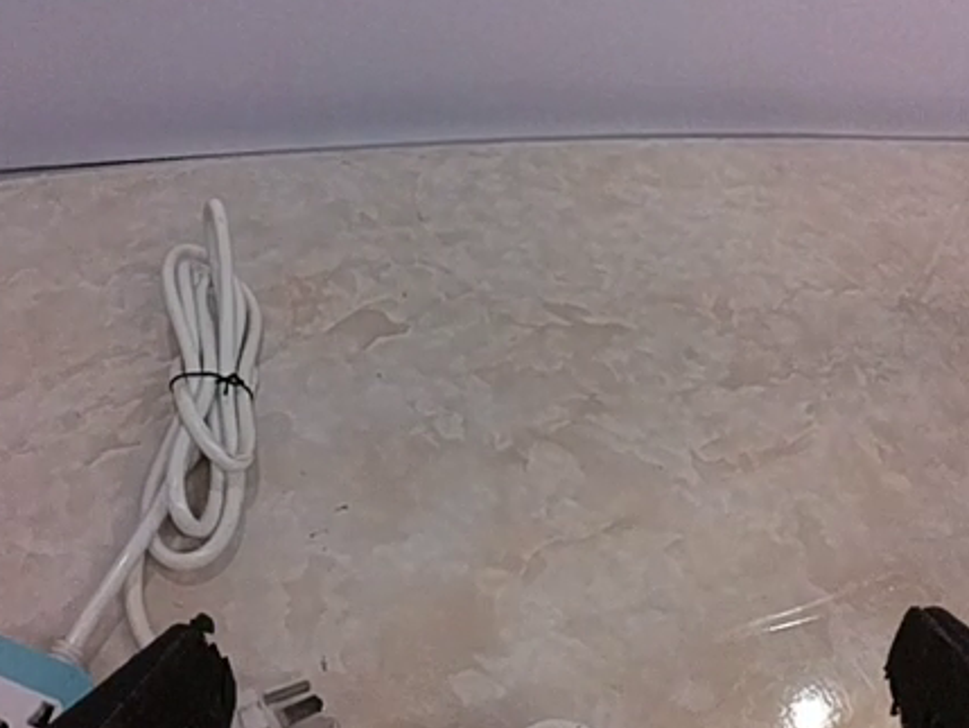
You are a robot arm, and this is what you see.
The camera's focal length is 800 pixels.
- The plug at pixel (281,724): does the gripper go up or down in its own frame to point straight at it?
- In gripper coordinates, the vertical direction toward the plug at pixel (281,724) is down.
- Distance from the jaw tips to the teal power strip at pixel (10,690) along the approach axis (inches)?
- Approx. 2.0 in.
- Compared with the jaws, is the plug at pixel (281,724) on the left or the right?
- Left for the plug at pixel (281,724).
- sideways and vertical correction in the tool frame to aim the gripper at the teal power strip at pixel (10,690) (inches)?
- Move 6.7 in to the left and 4.5 in down.
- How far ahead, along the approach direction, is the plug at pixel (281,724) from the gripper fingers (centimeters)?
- 7.4 cm in the pointing direction.
